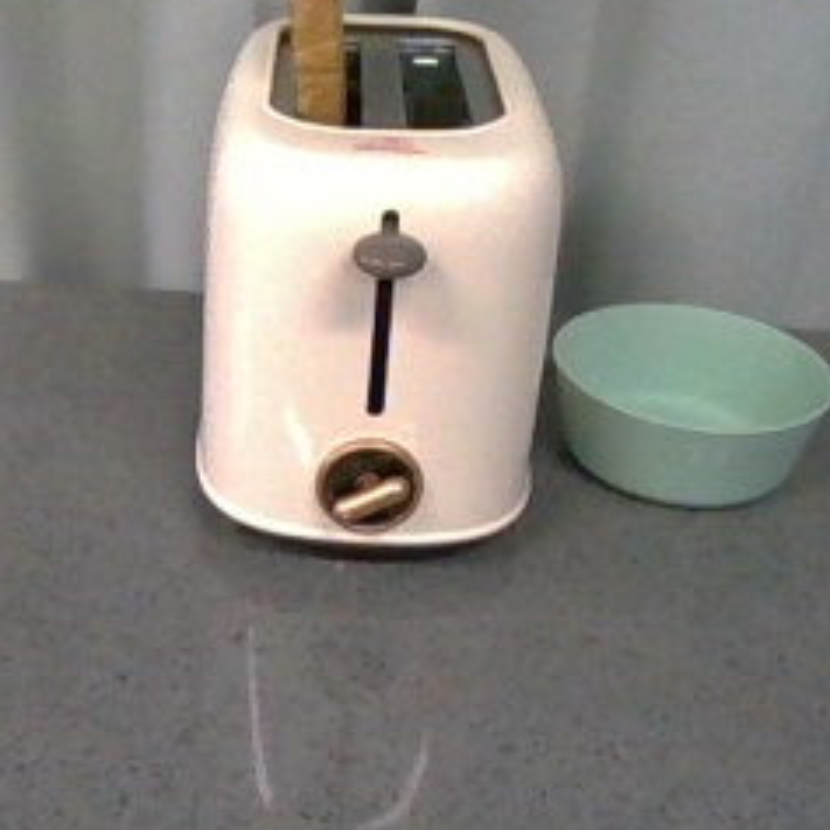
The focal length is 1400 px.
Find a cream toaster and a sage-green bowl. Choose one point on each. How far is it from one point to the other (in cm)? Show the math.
Cream toaster: at (376, 278), depth ≈ 48.0 cm
Sage-green bowl: at (688, 436), depth ≈ 56.5 cm
Difference in the image plane ≈ 14.5 cm
Depth difference = 56.5 − 48.0 = 8.5 cm
Total distance = √(difference in the image plane² + depth difference²) = √(14.5² + 8.5²) = 16.8 cm
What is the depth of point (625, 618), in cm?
52.8
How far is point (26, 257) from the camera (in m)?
0.788
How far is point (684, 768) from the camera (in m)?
0.459
